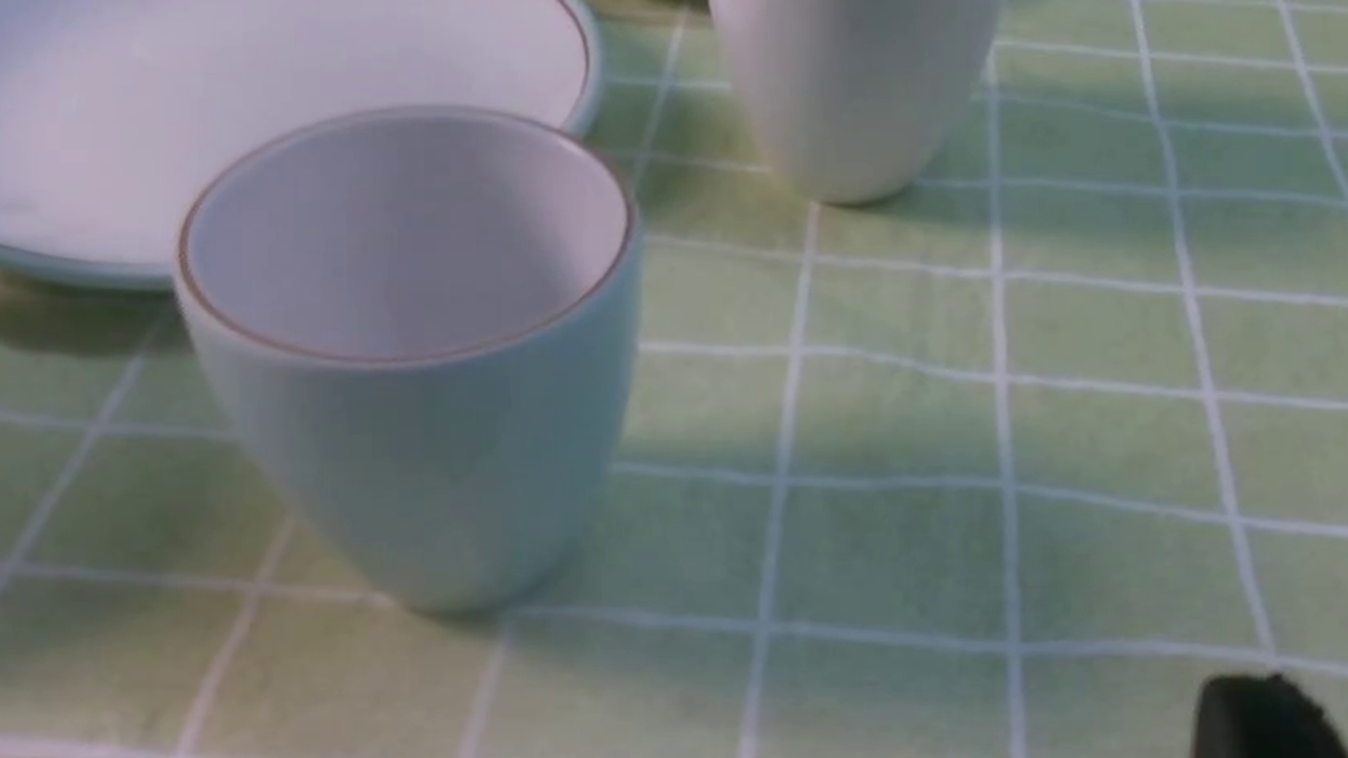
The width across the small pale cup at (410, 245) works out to 0.067 metres.
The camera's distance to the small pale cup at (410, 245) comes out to 0.280 metres.
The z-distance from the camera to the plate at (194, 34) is 0.414 metres.
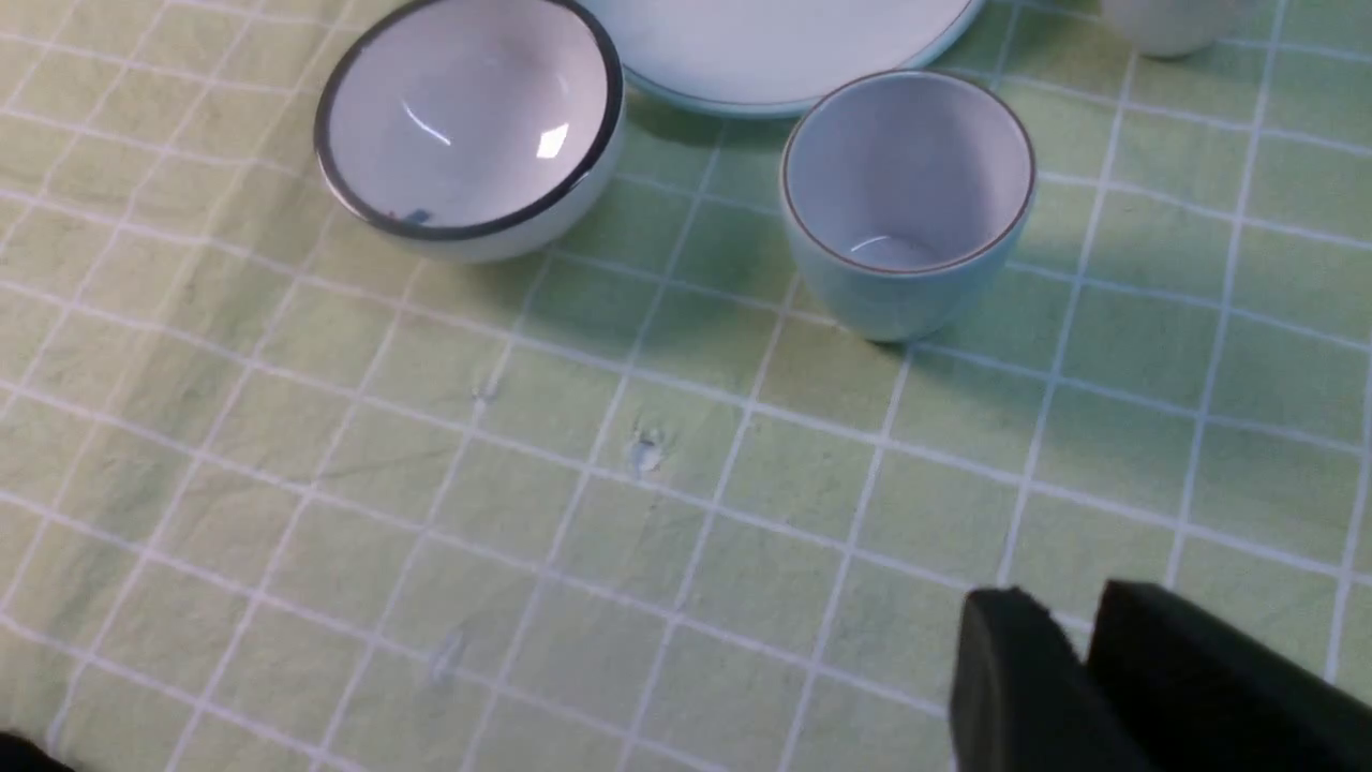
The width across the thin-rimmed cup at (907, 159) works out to 0.079 metres.
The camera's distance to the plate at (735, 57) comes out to 0.396 metres.
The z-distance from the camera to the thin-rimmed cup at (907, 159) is 0.326 metres.
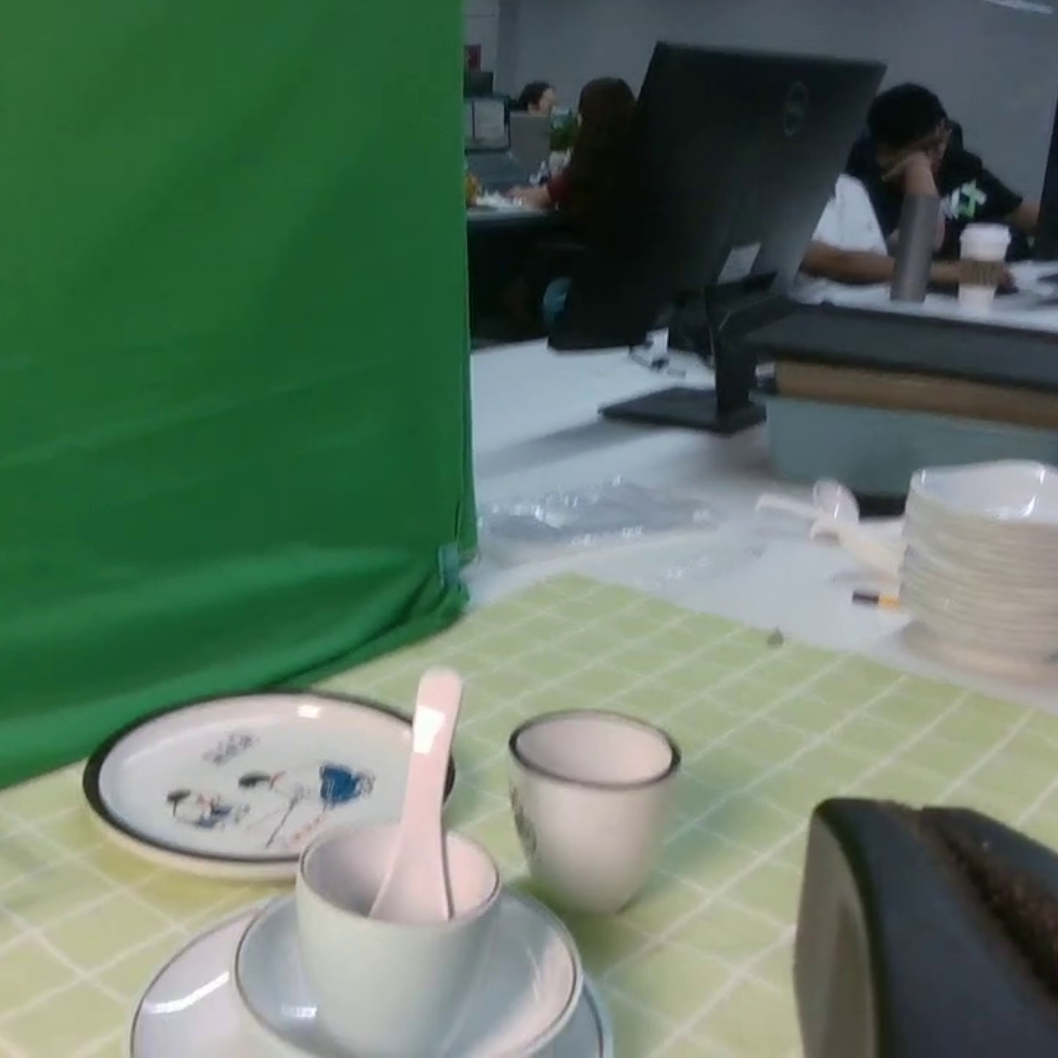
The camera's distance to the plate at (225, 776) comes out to 0.705 metres.
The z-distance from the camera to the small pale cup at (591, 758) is 0.622 metres.
